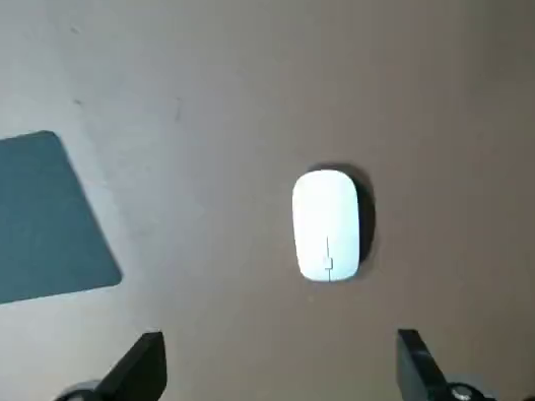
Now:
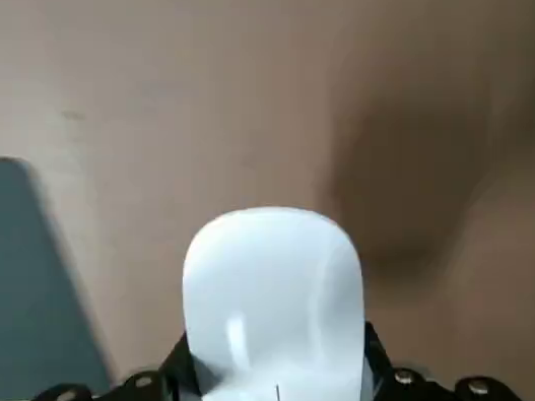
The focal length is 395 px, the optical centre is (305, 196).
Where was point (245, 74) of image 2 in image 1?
[165, 70]
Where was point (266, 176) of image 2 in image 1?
[186, 124]
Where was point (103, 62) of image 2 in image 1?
[94, 73]
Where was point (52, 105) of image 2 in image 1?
[72, 99]
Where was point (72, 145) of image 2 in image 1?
[84, 119]
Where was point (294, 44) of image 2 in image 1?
[186, 52]
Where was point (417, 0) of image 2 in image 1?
[241, 22]
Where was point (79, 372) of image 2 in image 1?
[102, 260]
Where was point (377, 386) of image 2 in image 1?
on the gripper
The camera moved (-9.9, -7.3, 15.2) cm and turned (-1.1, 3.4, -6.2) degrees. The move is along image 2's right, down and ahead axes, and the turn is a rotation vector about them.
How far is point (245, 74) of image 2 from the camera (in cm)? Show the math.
In image 1: (165, 70)
Lens distortion: small
With the camera's turn undone = (165, 70) rotated by (1.1, -3.4, 6.2) degrees = (152, 43)
Parallax in x = 152 - 245 = -93 px
Pixels from centre = 152 - 305 = -153 px
Depth = (focal length * move right - pixels from centre * move ahead) / parallax = (395 * (-9.9) - (-153) * 15.2) / (-93) = (-3910.5 - (-2325.6)) / (-93) = -1584.9 / (-93) = 17.0 cm
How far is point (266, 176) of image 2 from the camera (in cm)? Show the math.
In image 1: (186, 124)
Lens distortion: small
With the camera's turn undone = (186, 124) rotated by (1.1, -3.4, 6.2) degrees = (169, 101)
Parallax in x = 169 - 266 = -97 px
Pixels from centre = 169 - 305 = -136 px
Depth = (focal length * move right - pixels from centre * move ahead) / parallax = (395 * (-9.9) - (-136) * 15.2) / (-97) = (-3910.5 - (-2067.2)) / (-97) = -1843.3 / (-97) = 19.0 cm
